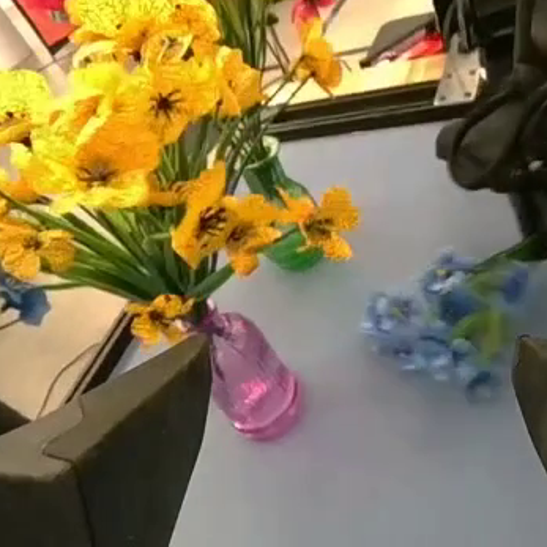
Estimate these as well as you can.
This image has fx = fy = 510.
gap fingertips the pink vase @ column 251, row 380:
28.1 centimetres.
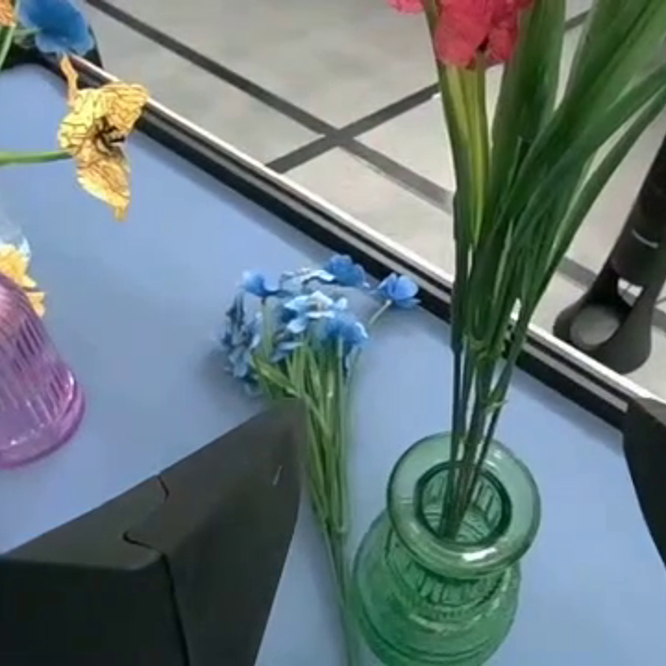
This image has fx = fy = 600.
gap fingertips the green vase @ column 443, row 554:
8.6 centimetres.
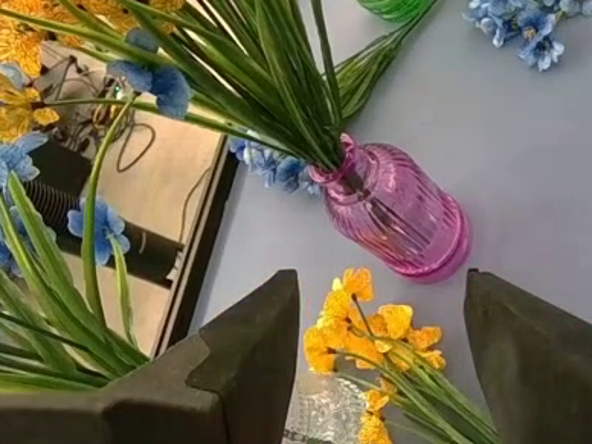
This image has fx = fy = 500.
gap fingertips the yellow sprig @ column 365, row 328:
21.2 centimetres.
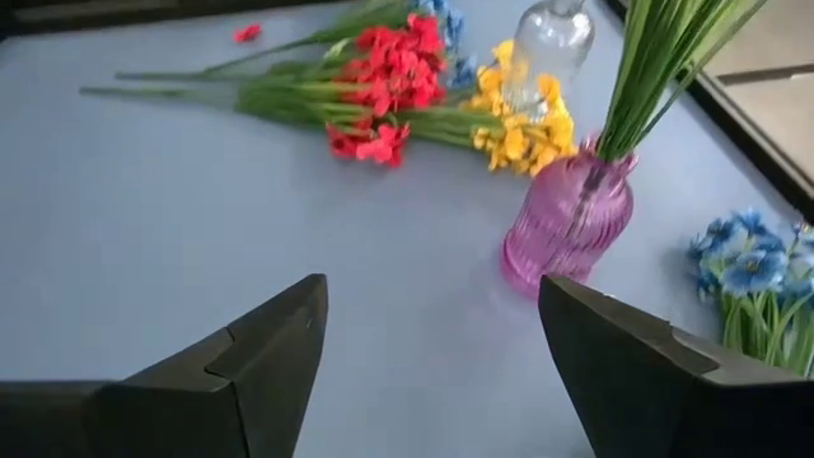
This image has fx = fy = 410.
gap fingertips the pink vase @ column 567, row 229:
15.0 centimetres.
